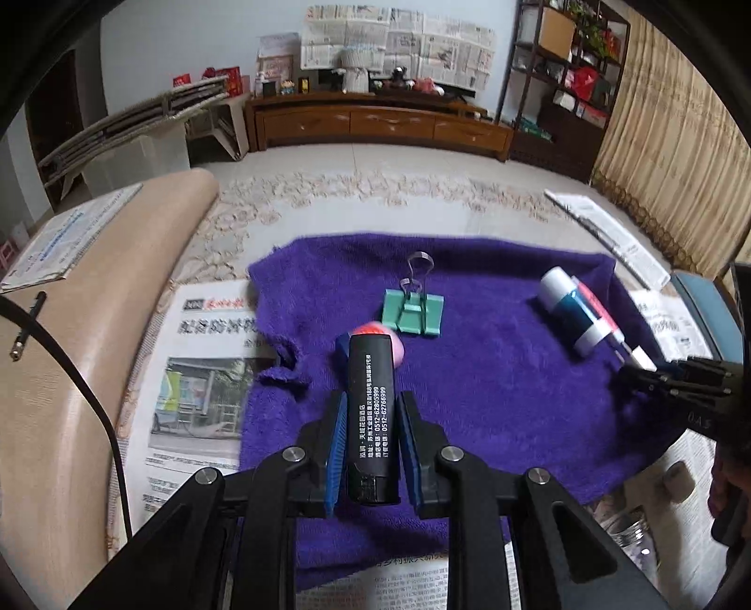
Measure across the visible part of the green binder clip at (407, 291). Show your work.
Actual size: about 3.5 cm
Opposite edges: (390, 289), (440, 295)
Size in pixels = sqrt((440 - 390)^2 + (295 - 289)^2) = 50 px
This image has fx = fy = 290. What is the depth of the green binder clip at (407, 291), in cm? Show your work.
Distance = focal length * actual size / size in pixels = 290 * 3.5 / 50 = 20.3 cm
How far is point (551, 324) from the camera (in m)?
0.22
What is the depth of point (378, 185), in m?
0.36
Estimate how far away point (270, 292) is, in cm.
18.0
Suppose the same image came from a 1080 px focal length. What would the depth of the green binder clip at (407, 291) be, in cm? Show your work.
Distance = focal length * actual size / size in pixels = 1080 * 3.5 / 50 = 75.6 cm
